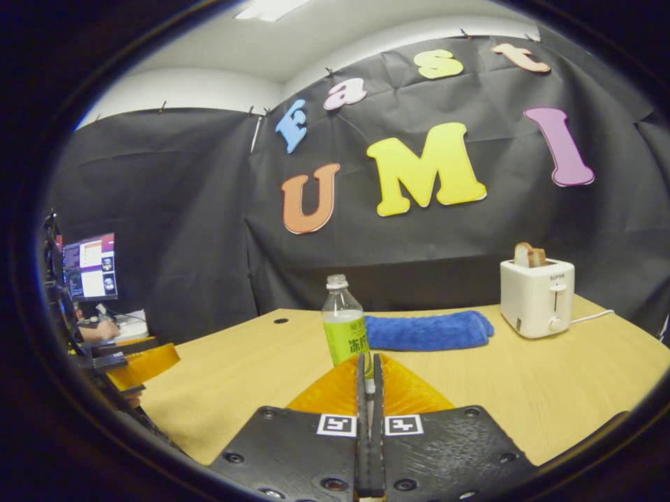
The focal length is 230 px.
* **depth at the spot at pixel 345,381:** 0.103 metres
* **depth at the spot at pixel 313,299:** 0.890 metres
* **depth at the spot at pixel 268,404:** 0.281 metres
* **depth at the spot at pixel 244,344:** 0.566 metres
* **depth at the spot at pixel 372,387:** 0.096 metres
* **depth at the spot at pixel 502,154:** 0.452 metres
